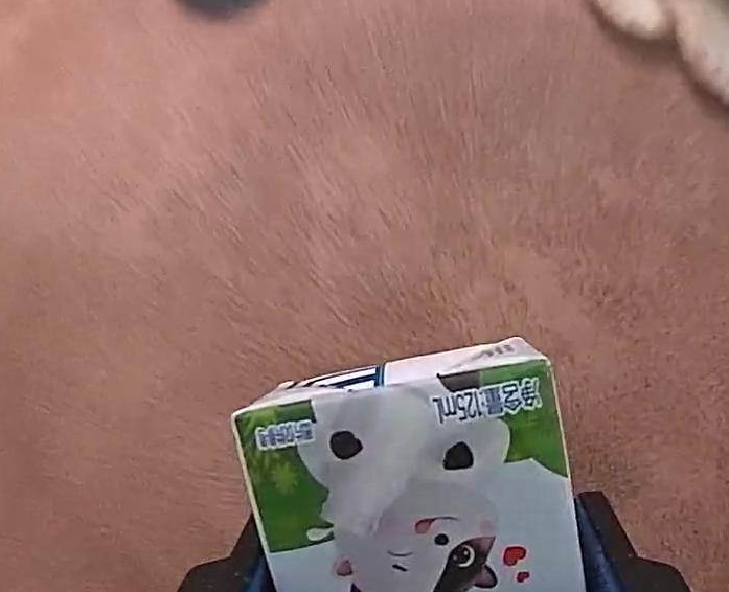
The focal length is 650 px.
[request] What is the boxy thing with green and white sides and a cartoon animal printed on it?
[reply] A small milk carton
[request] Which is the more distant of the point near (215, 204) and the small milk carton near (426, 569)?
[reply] the point near (215, 204)
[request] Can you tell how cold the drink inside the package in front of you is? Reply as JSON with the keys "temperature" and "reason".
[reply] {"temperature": null, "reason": "The drink's temperature can't be told from a photo."}
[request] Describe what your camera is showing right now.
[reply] A small drink carton with a cartoon cow on it is at the bottom of the view, upside down between the dark jaws of my gripper. Behind it is a brownish-pink, furry-looking surface. A pale, scalloped shape is partly visible in the top right corner, and a bit of something dark is at the top edge.
